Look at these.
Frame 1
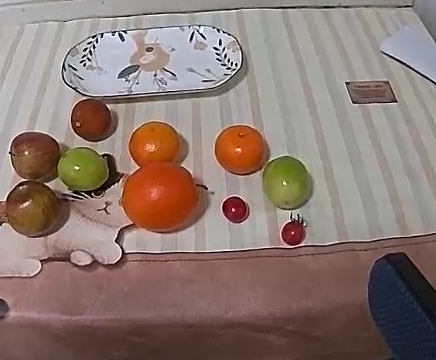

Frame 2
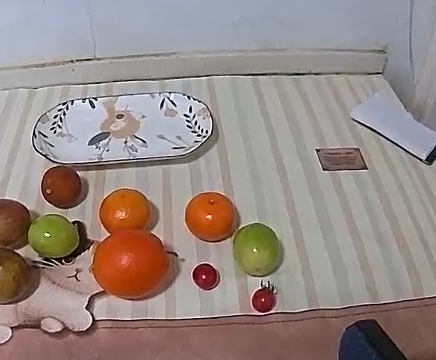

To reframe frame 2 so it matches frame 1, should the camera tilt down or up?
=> down
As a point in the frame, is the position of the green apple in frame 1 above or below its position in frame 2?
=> above
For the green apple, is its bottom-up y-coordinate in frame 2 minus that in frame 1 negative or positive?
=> negative
